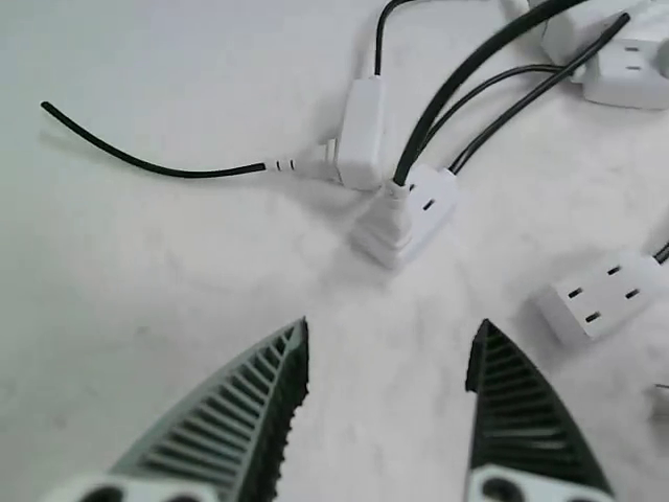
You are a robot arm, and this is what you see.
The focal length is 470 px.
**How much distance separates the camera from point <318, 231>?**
23.9 cm

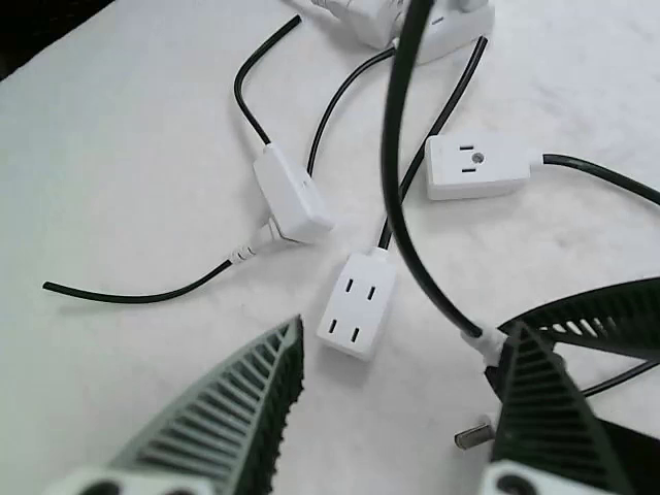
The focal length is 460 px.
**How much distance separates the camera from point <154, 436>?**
8.6 cm

